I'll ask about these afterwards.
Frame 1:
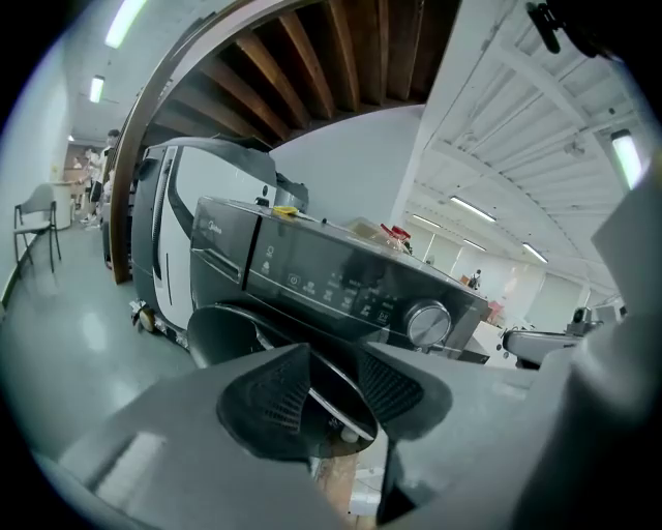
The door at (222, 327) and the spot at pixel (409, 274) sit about 11.6 inches from each other.
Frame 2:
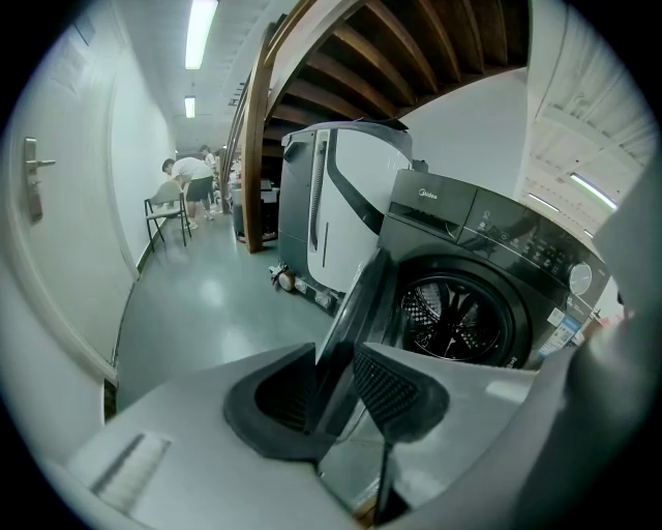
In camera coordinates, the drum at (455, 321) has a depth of 26.6 inches.
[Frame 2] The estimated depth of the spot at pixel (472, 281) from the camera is 11.2 inches.
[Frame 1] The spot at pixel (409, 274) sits 7.4 inches from the camera.
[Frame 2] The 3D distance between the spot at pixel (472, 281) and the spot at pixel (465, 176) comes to 56.5 inches.
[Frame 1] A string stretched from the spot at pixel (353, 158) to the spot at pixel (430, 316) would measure 64.0 inches.
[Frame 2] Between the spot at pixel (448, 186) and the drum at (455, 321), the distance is 29.0 inches.
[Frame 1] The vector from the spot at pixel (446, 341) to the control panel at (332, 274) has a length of 7.8 inches.
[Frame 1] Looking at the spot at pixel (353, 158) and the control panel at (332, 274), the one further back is the spot at pixel (353, 158).
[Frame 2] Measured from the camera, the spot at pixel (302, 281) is 40.2 inches away.
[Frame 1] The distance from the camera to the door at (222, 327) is 8.5 inches.
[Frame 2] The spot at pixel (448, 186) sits 10.5 inches from the camera.
